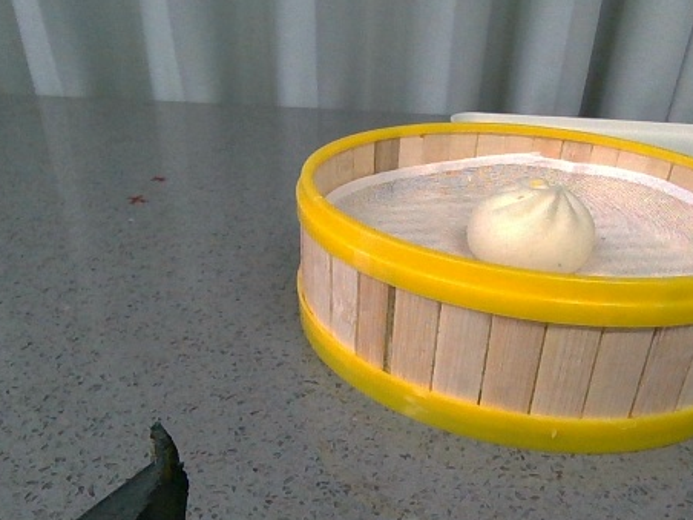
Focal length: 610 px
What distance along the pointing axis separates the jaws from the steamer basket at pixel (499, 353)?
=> 96 mm.
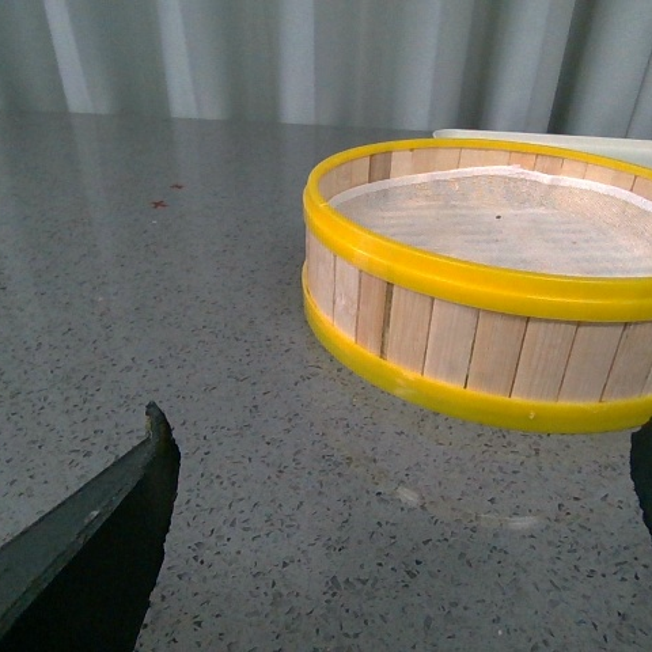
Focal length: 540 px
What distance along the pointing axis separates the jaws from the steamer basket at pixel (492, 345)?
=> 95 mm.
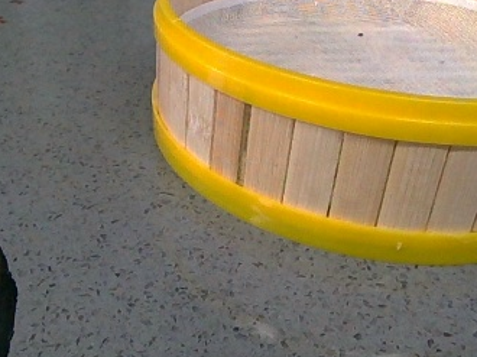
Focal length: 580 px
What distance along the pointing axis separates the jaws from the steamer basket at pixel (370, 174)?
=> 93 mm.
